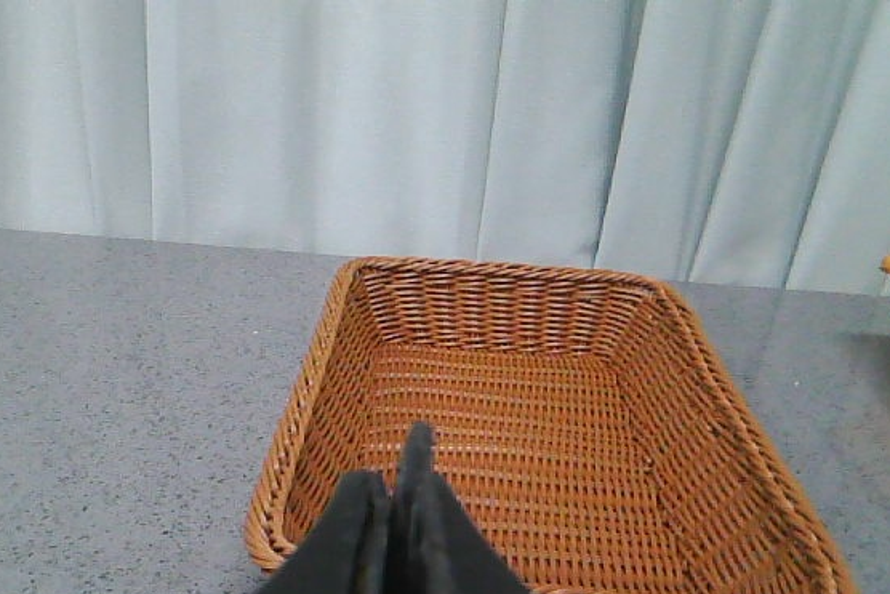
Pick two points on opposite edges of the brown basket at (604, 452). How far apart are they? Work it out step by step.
Actual size ~ 25.2 cm
Edge pixels: (297, 383), (815, 516)
Size in pixels = sqrt((815 - 297)**2 + (516 - 383)**2) = 535 px
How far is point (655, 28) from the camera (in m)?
0.660
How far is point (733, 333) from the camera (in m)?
0.672
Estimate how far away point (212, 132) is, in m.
0.725
